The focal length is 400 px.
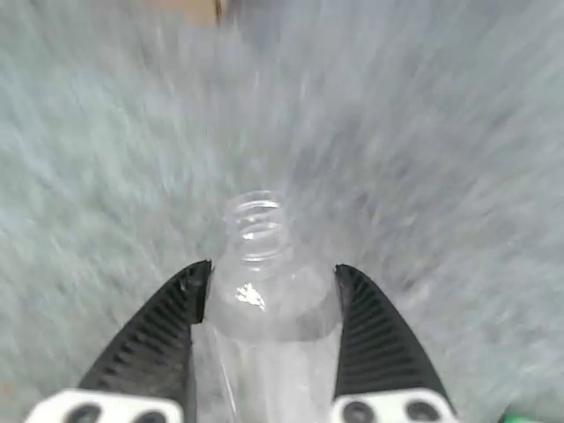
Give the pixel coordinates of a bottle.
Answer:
(261, 231)

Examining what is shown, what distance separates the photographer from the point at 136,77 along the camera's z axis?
0.170m

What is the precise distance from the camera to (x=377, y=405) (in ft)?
0.258

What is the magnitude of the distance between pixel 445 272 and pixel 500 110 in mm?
87

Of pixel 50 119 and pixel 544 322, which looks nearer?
pixel 50 119

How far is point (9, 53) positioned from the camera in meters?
0.161

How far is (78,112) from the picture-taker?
172 millimetres

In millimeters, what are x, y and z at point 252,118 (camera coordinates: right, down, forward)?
(-17, -43, 181)

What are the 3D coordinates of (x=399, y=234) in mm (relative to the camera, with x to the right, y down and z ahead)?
(57, 12, 207)

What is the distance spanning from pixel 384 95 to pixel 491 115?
0.179 feet

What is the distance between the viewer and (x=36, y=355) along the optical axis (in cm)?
20.0

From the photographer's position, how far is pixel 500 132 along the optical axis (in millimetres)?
196

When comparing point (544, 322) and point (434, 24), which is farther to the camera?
point (544, 322)

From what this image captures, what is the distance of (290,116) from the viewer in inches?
7.20

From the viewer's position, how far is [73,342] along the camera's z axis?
0.657 ft

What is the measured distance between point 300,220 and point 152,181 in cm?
7.3
